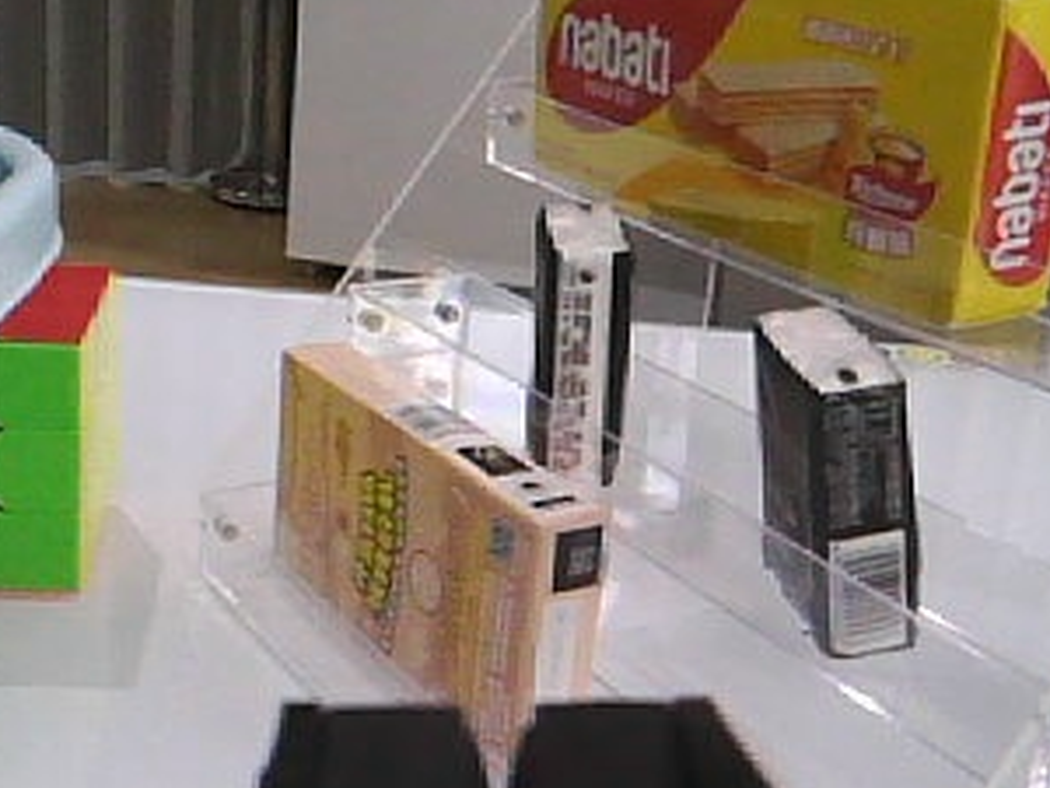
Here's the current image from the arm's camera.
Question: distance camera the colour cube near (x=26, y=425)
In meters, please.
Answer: Approximately 0.554 m.

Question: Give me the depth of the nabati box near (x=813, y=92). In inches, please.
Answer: Approximately 18.8 in.

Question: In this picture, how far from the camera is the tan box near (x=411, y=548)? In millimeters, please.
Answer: Approximately 513 mm.

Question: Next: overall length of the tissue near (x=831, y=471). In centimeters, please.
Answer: Approximately 8.5 cm.

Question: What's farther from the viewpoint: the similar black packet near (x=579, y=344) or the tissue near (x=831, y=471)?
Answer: The similar black packet.

